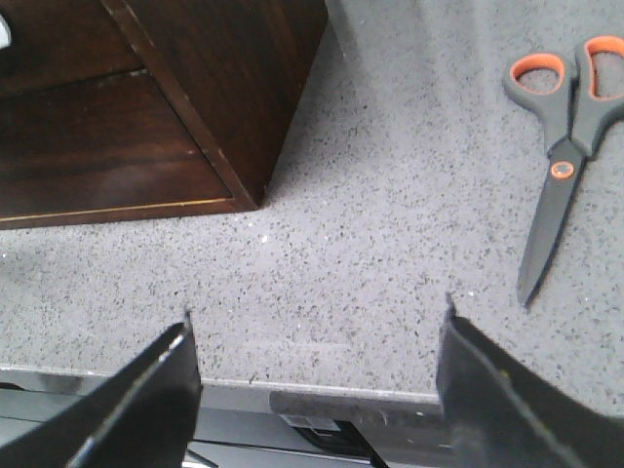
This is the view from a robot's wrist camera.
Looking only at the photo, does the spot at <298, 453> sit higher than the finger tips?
No.
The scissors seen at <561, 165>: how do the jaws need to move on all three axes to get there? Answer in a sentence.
Go 13.2cm right, 1.0cm up and 15.0cm forward.
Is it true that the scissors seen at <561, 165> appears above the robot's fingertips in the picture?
Yes.
